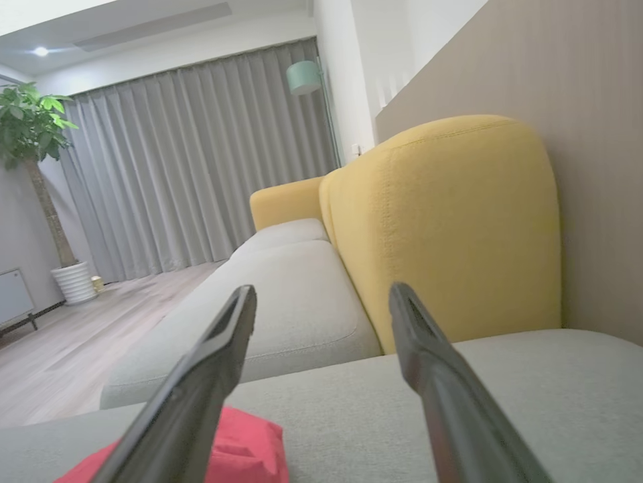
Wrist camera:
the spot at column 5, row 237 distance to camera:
8.8 ft
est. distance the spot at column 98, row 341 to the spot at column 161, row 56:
9.7 ft
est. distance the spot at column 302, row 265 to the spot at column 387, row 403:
2.6 ft
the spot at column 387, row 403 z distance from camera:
1.1 ft
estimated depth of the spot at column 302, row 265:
3.6 ft
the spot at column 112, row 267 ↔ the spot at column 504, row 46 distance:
13.8 ft
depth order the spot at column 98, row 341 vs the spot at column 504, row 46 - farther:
the spot at column 98, row 341
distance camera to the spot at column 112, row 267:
12.3 ft
